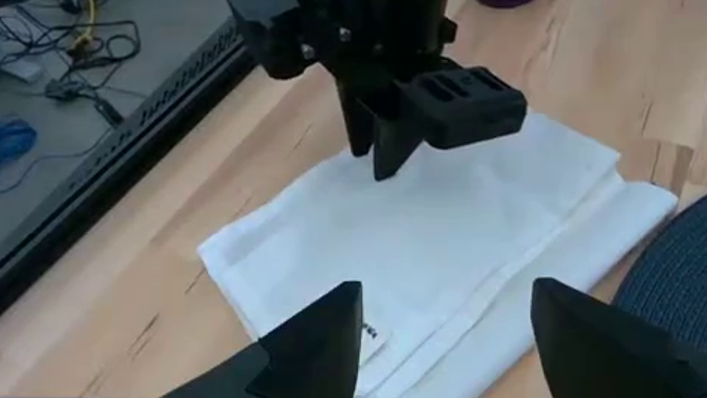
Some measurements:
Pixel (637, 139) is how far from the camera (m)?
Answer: It's roughly 0.31 metres from the lens.
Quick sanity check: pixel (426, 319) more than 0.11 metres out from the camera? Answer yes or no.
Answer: yes
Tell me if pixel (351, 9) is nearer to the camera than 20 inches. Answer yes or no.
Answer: yes
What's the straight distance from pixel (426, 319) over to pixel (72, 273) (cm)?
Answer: I'd say 24 centimetres.
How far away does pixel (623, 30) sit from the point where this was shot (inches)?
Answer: It's roughly 15 inches from the lens.
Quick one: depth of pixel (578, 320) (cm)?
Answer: 8 centimetres, roughly.
